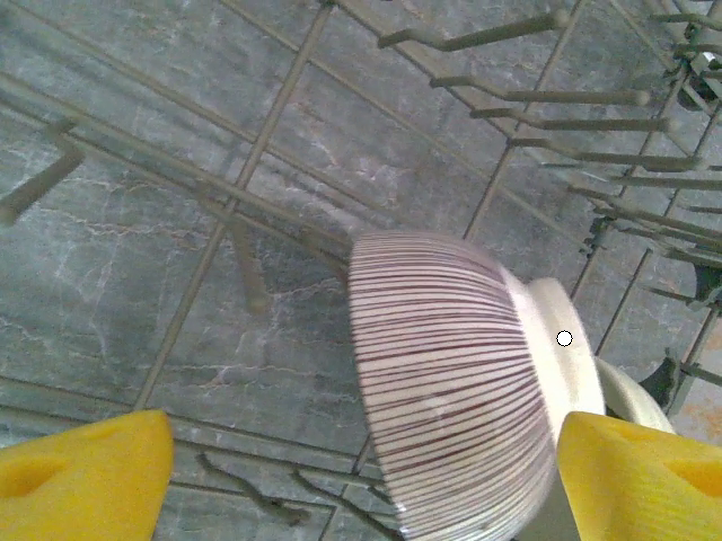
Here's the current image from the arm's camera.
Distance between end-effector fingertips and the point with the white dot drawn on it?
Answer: 7.1cm
